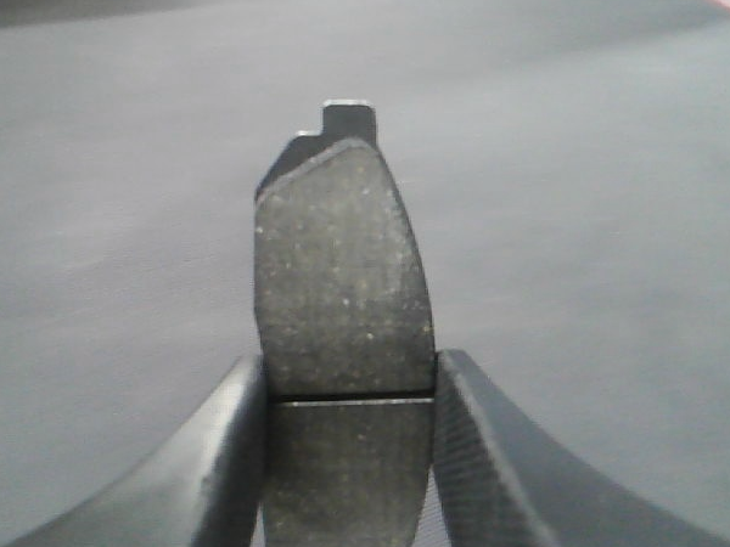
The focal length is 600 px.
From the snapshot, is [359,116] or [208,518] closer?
[208,518]

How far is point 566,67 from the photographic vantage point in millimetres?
725

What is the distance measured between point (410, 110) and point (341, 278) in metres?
0.552

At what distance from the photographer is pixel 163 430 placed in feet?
1.246

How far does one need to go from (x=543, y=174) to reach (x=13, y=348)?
0.467 meters

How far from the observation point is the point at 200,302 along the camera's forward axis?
0.449 metres

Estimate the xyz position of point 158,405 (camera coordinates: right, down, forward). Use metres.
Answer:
(-0.133, 0.085, 0.392)

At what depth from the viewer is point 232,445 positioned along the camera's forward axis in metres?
0.095

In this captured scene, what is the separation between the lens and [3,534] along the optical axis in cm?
33.4

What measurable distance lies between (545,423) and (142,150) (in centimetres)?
42.8

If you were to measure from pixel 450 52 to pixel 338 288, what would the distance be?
684 mm

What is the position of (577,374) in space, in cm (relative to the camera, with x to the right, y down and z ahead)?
(14.6, 7.0, 42.4)

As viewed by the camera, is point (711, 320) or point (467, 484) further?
point (711, 320)

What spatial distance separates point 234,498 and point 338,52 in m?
0.695

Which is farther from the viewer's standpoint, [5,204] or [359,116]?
[5,204]

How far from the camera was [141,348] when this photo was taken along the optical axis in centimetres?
42.0

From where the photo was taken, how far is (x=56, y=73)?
0.651m

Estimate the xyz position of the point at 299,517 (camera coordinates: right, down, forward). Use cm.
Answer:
(-1.3, 5.0, 12.7)

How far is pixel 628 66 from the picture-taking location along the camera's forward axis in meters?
0.731

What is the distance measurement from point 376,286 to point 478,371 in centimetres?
2.6

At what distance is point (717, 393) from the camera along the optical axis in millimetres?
421

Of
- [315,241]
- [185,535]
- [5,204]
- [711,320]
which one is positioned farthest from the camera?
[5,204]

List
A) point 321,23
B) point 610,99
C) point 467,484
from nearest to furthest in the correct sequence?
1. point 467,484
2. point 610,99
3. point 321,23
